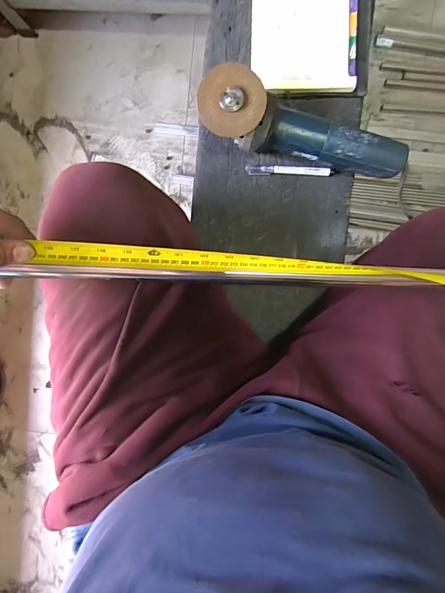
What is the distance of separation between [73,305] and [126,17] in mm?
909

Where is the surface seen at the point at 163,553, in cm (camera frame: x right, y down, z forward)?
(-4.2, 18.1, 24.0)

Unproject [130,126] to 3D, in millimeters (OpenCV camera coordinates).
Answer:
(-248, -460, 922)

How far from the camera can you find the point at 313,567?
222 mm

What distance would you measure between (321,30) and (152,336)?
0.49m

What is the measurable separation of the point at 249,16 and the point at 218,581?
26.06 inches

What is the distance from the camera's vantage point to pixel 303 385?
1.290 feet

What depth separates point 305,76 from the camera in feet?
1.64

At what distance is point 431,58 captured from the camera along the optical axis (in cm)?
85.8

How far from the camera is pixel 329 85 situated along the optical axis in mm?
502

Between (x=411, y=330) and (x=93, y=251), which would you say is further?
(x=411, y=330)

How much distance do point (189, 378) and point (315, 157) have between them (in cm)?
35.7

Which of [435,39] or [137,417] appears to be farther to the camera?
[435,39]

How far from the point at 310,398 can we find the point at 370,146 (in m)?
0.35

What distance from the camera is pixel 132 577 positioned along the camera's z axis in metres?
0.24

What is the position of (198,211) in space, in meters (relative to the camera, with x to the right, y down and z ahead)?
(-0.039, -0.136, 0.546)

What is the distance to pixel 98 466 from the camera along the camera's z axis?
1.090 ft

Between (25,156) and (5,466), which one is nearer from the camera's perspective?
(25,156)

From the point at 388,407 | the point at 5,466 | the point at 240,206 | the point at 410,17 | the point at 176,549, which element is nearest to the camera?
the point at 176,549

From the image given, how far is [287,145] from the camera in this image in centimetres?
47.8

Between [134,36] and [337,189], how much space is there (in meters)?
0.75

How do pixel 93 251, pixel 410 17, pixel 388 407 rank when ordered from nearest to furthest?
pixel 93 251 < pixel 388 407 < pixel 410 17

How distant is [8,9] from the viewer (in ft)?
2.62
